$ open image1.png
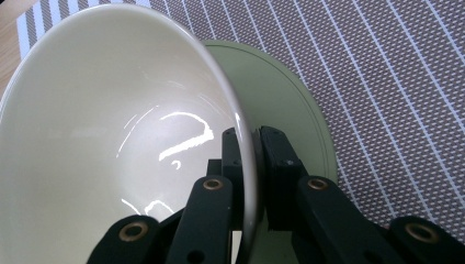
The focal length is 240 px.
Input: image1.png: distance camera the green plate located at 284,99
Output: Approx. 0.126 m
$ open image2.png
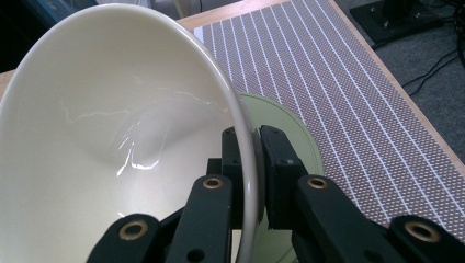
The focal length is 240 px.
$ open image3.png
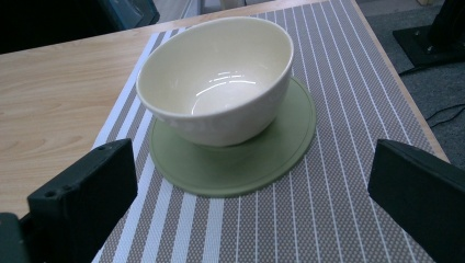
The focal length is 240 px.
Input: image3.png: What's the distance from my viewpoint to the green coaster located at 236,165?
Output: Approx. 0.193 m
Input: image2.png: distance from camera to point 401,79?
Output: Approx. 0.995 m
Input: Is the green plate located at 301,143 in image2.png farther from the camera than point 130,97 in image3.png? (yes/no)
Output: No
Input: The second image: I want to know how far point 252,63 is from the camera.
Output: Approx. 0.241 m
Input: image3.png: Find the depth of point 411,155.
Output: Approx. 0.072 m
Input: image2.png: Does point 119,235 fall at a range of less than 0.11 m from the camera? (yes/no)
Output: Yes
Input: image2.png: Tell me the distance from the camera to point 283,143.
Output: Approx. 0.087 m
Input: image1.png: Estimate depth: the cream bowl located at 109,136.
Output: Approx. 0.173 m
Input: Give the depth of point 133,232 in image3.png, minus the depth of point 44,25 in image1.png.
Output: -0.040 m
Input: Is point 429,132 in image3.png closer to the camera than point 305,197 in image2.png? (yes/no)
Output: No
